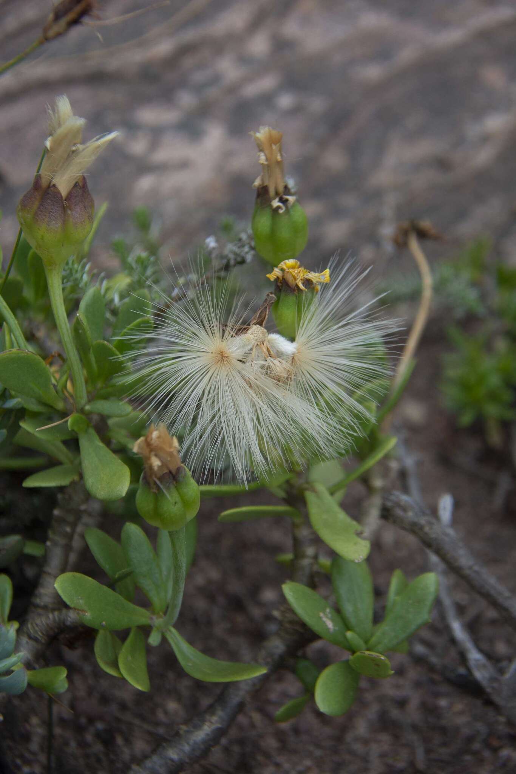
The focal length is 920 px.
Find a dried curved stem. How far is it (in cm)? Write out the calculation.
Location: (421, 310)
Edges: (393, 391), (414, 233)
Apparent span = sqrt((414 - 393)^2 + (391 - 233)^2) = 159 px
Actual span: about 4.2 cm
Depth = focal length * actual span / apparent span = 920 * 4.2 / 159 = 24.3 cm
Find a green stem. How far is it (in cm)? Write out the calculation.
Location: (67, 333)
Edges: (50, 267), (82, 406)
Apparent span = sqrt((82 - 50)^2 + (406 - 267)^2) = 143 px
Actual span: about 2.7 cm
Depth = focal length * actual span / apparent span = 920 * 2.7 / 143 = 17.4 cm
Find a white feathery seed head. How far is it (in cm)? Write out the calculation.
Location: (257, 380)
Edges: (132, 394), (387, 366)
Apparent span = sqrt((387 - 132)^2 + (394 - 366)^2) = 257 px
Actual span: about 5.0 cm
Depth = focal length * actual span / apparent span = 920 * 5.0 / 257 = 17.9 cm
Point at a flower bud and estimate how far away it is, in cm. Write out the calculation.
Location: (61, 190)
Edges: (47, 268), (67, 99)
Apparent span = sqrt((67 - 47)^2 + (268 - 99)^2) = 170 px
Actual span: about 3.0 cm
Depth = focal length * actual span / apparent span = 920 * 3.0 / 170 = 16.2 cm
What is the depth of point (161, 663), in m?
0.215
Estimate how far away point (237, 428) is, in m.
0.176
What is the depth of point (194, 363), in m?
0.180
